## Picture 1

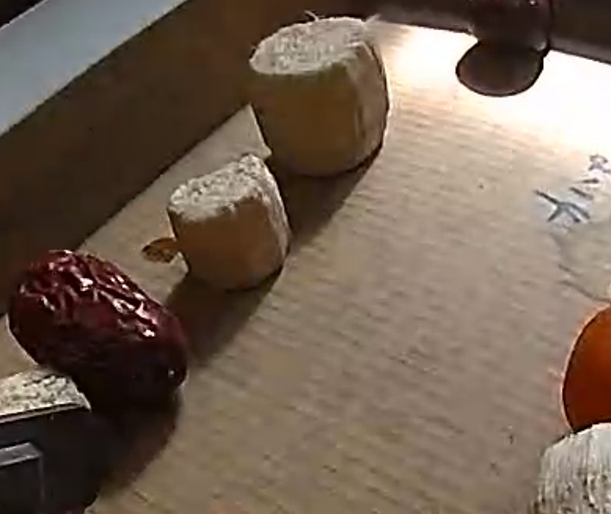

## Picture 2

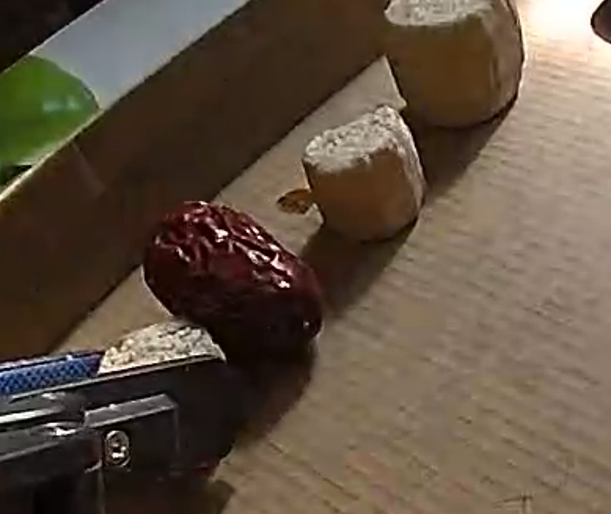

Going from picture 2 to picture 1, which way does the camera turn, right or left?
right
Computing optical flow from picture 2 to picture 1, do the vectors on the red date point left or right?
left
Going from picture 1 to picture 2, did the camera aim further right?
no
